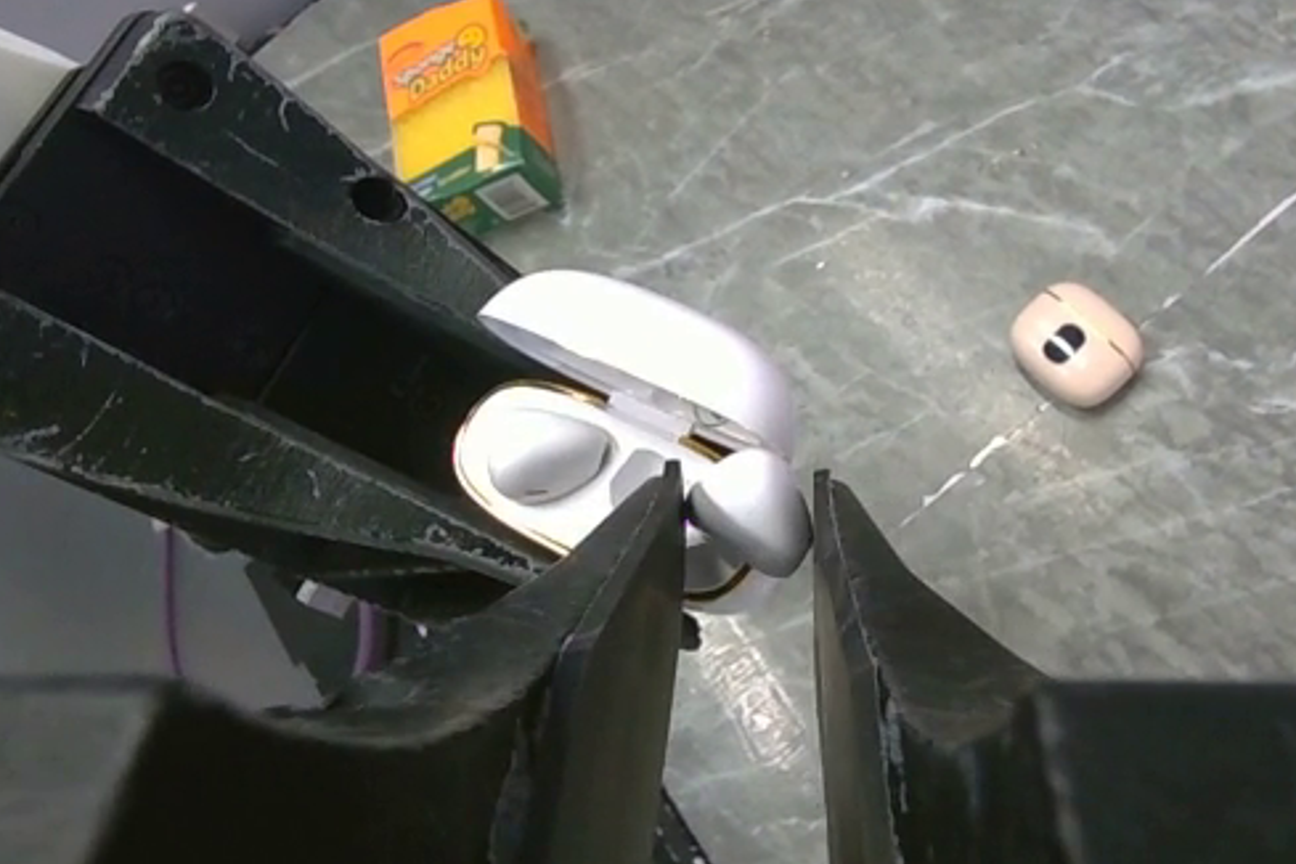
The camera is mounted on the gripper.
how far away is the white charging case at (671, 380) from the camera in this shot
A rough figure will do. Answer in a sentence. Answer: The distance from the camera to the white charging case at (671, 380) is 15 centimeters.
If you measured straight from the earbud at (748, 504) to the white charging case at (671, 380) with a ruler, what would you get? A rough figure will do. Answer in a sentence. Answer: Measured point to point, the earbud at (748, 504) and the white charging case at (671, 380) are 2 centimeters apart.
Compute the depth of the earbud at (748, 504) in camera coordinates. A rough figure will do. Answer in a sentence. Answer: The distance between the camera and the earbud at (748, 504) comes out to 14 centimeters.
